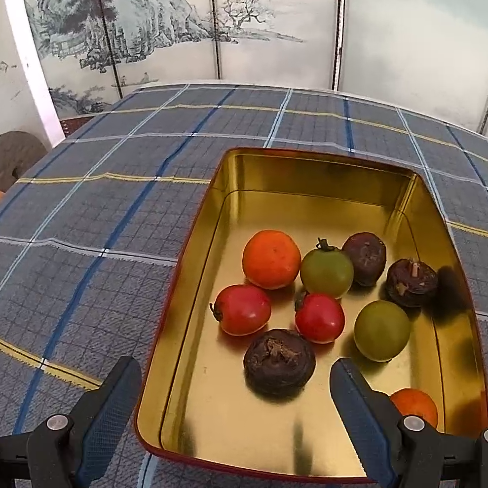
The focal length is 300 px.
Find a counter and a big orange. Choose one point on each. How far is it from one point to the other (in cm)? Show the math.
Counter: at (75, 291), depth: about 22.3 cm
Big orange: at (271, 259), depth: about 19.2 cm
Gap across the image: about 15.5 cm
Depth gap = 22.3 - 19.2 = 3.1 cm
Straight-line distance = sqrt(gap across the image^2 + depth gap^2) = sqrt(15.5^2 + 3.1^2) = 15.8 cm
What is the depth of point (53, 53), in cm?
98.4
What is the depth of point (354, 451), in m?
0.145
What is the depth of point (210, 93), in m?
0.485
